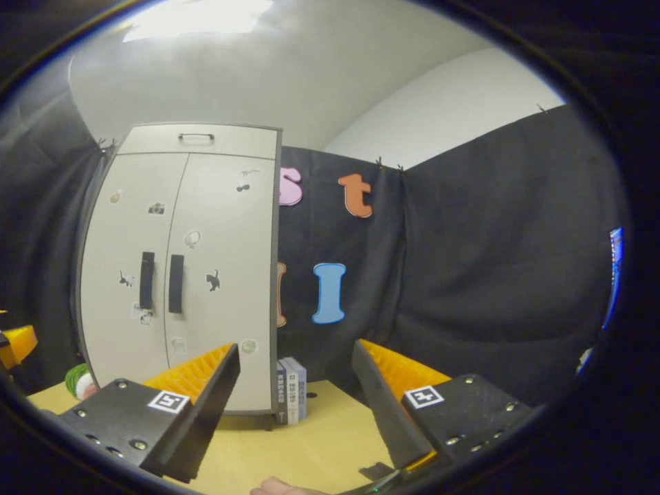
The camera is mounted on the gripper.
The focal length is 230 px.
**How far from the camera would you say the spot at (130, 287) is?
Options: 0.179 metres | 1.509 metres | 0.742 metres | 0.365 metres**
0.365 metres

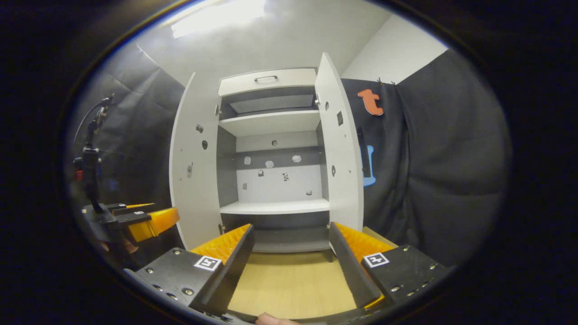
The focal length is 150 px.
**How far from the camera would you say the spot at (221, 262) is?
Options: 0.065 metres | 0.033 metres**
0.065 metres

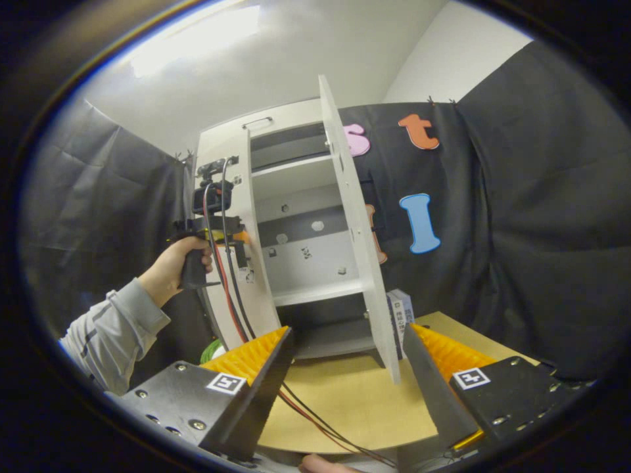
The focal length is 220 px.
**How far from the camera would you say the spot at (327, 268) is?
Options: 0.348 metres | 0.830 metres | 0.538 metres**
0.830 metres

